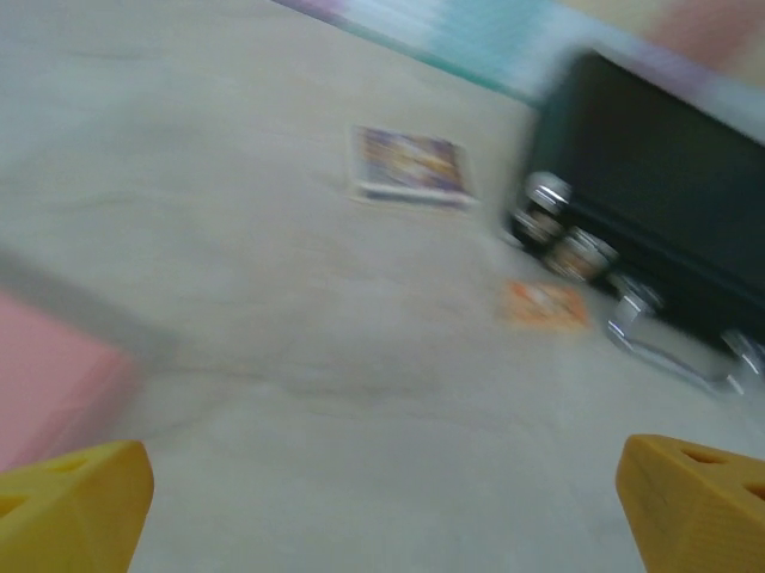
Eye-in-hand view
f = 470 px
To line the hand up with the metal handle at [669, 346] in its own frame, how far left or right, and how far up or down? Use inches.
The sideways and vertical offset from the gripper's axis to the metal handle at [669, 346] is 8.4 in to the right and 4.7 in down.
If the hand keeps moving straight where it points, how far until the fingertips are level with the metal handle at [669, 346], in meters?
Around 0.223 m to go.
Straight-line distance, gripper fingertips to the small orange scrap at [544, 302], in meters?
0.251 m, roughly.
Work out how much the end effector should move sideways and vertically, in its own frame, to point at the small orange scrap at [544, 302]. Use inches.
Go 4.4 in to the right and 3.0 in down.
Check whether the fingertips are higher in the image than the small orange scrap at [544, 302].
No.
